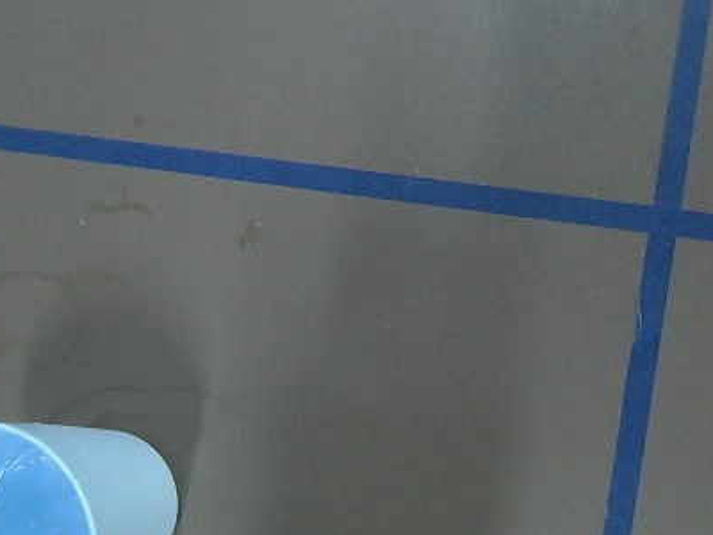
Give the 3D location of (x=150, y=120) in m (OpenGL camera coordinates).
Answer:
(-0.081, 0.058, -0.337)

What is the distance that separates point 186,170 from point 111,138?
1.35 inches

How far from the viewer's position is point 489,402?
0.300 m

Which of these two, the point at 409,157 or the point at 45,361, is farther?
the point at 45,361

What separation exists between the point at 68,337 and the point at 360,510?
0.136 m

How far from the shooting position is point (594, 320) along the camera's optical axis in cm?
29.5

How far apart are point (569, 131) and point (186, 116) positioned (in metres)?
0.149

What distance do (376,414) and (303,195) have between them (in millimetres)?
89

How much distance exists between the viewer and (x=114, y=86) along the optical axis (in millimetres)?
341

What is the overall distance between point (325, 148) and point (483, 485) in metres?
0.141

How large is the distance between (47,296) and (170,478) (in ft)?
0.293

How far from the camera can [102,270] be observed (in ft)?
1.098

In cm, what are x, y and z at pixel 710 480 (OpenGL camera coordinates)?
(12.6, -7.6, -28.3)

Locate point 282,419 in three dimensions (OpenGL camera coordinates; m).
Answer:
(-0.028, -0.059, -0.315)

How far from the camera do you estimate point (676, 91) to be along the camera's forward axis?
297 millimetres

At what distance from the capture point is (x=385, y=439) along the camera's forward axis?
1.005 ft

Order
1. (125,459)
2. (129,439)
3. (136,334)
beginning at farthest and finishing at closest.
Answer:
(136,334) → (129,439) → (125,459)

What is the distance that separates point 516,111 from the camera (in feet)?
1.011

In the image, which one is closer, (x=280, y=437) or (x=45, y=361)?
(x=280, y=437)

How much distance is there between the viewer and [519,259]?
0.303 metres

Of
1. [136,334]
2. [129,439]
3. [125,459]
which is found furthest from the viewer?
[136,334]

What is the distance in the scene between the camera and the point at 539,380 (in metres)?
0.297

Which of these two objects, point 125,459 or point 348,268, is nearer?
point 125,459
